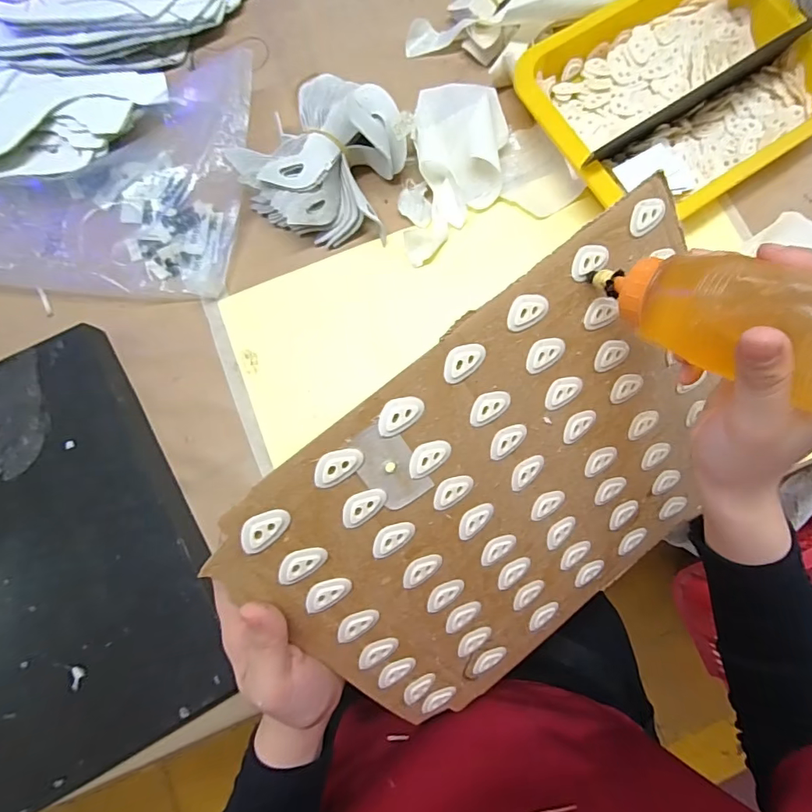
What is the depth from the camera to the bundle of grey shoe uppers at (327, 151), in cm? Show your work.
Opposite edges: (226, 157), (407, 157)
Real size parallel to the image plane ~ 14.9 cm
Apparent size = 407 - 226 = 181 px
Focal length ~ 470 px
Depth = focal length * real size / apparent size = 470 * 14.9 / 181 = 38.7 cm
